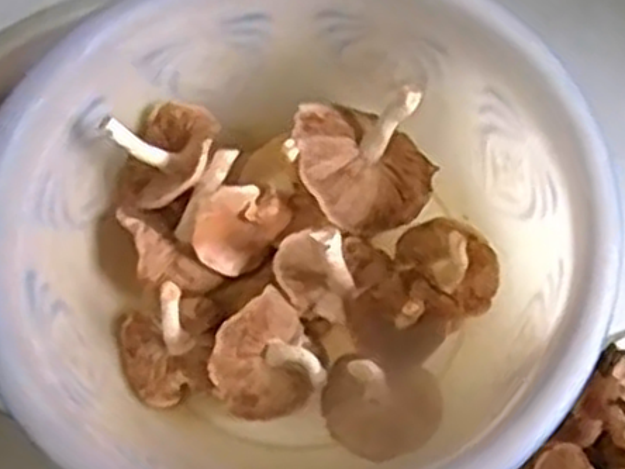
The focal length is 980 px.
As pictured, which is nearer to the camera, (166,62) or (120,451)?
(120,451)

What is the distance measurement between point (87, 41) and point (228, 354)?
0.19 m

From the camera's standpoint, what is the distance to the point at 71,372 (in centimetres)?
53.1

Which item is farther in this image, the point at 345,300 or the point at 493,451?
the point at 345,300

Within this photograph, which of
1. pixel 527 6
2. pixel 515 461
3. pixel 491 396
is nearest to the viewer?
pixel 515 461

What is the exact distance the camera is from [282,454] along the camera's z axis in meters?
0.57

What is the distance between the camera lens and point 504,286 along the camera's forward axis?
1.891ft

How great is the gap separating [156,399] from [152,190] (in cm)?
12.6

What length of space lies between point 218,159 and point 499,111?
16.5 cm

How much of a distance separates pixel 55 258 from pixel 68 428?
0.12 m

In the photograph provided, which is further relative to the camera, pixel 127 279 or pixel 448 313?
pixel 127 279

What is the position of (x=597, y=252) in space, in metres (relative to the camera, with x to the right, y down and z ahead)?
(0.141, 0.009, 0.481)

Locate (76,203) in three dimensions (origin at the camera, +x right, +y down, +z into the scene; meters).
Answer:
(-0.139, -0.018, 0.588)

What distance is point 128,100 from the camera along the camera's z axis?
1.939 feet

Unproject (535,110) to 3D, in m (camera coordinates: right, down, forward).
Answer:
(0.123, -0.068, 0.543)

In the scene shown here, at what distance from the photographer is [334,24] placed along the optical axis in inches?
23.48

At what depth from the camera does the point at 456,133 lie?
1.972 ft

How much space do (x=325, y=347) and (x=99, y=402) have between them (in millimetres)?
134

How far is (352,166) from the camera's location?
57.7cm

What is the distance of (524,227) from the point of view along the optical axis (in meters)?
0.57

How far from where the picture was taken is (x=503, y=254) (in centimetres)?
58.6

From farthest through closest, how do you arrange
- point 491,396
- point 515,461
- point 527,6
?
point 527,6
point 491,396
point 515,461

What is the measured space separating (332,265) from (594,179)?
0.15m
